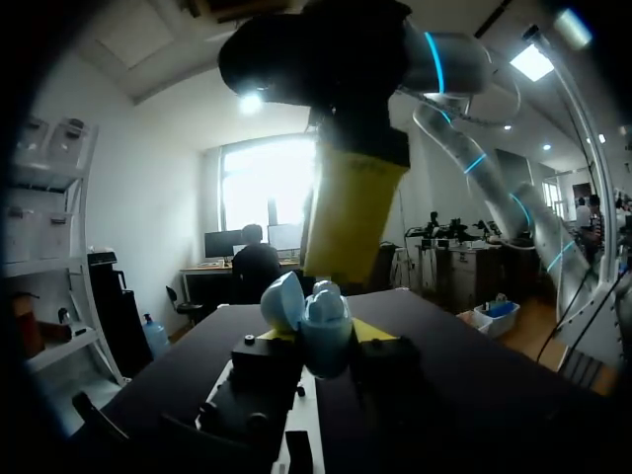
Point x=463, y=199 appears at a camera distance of 2.47 m.
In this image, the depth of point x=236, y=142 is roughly 2.70 m.
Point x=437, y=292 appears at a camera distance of 1.96 m.
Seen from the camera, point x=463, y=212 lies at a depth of 2.48 m.
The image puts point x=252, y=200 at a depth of 2.76 m.
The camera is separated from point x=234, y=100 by 1.70 m.
